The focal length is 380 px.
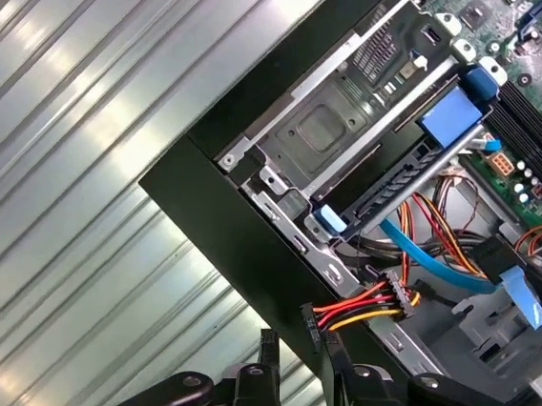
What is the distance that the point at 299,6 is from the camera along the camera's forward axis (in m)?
0.357

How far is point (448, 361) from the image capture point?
31.7 centimetres

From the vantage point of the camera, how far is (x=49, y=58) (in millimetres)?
372

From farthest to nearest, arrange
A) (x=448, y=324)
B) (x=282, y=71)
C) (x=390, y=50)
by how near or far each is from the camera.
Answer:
1. (x=448, y=324)
2. (x=390, y=50)
3. (x=282, y=71)

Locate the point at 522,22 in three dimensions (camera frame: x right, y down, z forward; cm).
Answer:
(22.2, -15.9, 32.5)

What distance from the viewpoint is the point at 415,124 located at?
0.202 metres

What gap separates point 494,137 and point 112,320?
40.7cm

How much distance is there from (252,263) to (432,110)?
0.406 feet

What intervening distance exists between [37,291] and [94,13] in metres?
0.286

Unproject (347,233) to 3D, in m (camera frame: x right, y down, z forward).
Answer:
(0.044, 0.017, 0.219)

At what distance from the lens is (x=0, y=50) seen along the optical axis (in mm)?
373

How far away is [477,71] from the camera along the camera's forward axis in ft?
0.620

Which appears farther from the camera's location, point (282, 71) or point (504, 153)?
point (504, 153)

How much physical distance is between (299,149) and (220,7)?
15.7 cm

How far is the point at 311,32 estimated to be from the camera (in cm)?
18.3

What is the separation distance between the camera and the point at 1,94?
37.7 cm

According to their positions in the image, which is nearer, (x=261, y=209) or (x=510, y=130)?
(x=261, y=209)

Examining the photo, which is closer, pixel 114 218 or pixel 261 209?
pixel 261 209

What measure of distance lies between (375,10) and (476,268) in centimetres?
21.7

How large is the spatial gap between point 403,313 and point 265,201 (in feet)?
0.287

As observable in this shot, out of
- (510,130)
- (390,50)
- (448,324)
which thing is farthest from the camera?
(448,324)

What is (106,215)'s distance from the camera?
0.381 metres

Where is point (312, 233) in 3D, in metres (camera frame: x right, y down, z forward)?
(0.022, 0.017, 0.205)
